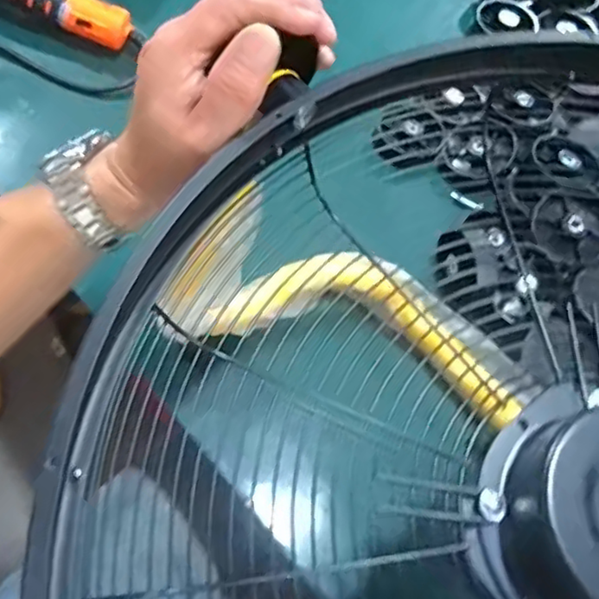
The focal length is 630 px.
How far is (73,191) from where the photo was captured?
325 millimetres

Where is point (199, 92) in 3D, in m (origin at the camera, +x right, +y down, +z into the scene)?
(-0.046, -0.094, 0.273)

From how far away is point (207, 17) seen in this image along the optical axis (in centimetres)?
26.3

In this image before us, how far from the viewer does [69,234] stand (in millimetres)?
329

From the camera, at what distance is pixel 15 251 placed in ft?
1.08

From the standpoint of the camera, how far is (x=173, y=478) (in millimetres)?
412

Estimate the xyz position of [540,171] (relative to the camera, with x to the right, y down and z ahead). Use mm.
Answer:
(230, -125, 598)

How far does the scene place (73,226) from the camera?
32.7 cm

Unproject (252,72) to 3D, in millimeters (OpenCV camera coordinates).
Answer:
(-20, -99, 261)

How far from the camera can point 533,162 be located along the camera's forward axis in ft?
1.98

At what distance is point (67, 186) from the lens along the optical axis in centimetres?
32.6

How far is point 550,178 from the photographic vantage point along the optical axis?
1.946ft
